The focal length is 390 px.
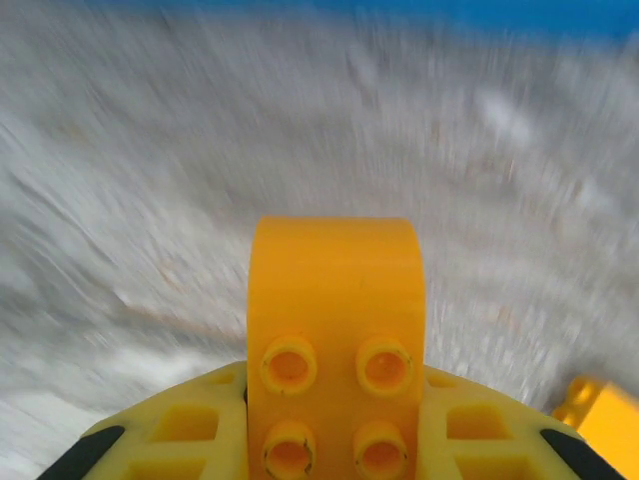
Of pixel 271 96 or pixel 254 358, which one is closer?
pixel 254 358

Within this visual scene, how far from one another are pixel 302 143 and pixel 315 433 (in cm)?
13.3

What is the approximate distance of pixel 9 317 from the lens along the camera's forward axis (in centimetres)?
16.8

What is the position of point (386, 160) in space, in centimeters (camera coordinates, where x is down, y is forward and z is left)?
(-3.6, 17.9, -2.8)

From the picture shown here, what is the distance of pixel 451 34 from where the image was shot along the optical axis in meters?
0.18

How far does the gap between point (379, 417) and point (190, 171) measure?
0.14 metres

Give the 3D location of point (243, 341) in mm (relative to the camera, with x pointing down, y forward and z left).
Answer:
(45, 174, 36)

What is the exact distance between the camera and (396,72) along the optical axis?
18.0 centimetres

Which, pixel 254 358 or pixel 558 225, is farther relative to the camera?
pixel 558 225

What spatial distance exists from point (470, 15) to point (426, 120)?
4.5 cm

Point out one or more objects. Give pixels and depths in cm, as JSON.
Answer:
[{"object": "orange brick", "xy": [334, 290], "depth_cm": 7.0}]

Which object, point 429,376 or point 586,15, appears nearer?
point 429,376

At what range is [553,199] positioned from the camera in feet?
0.60

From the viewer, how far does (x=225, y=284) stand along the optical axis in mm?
174

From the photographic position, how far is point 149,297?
172 millimetres

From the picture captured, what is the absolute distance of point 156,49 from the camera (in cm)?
17.3

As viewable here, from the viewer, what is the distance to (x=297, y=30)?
0.581 ft

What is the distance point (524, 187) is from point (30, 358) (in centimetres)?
23.5
